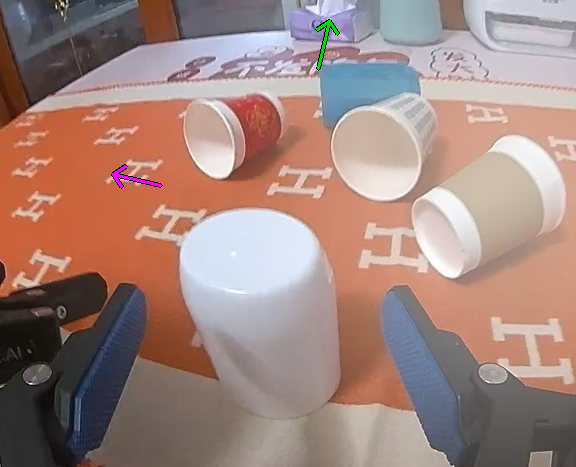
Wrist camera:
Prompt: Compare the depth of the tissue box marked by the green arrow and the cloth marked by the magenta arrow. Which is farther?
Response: tissue box

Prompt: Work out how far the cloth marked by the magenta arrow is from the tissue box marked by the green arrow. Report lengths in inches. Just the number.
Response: 19.7

